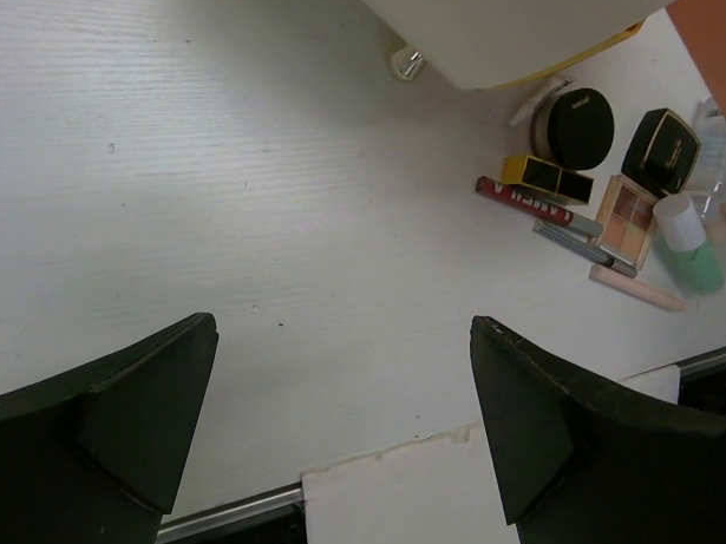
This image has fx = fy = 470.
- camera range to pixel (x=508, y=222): 37.3 centimeters
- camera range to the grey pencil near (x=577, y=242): 39.6 centimeters
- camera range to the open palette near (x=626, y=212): 41.5 centimeters
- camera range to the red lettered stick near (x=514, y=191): 35.6 centimeters
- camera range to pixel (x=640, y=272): 44.3 centimeters
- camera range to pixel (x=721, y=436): 4.6 centimeters
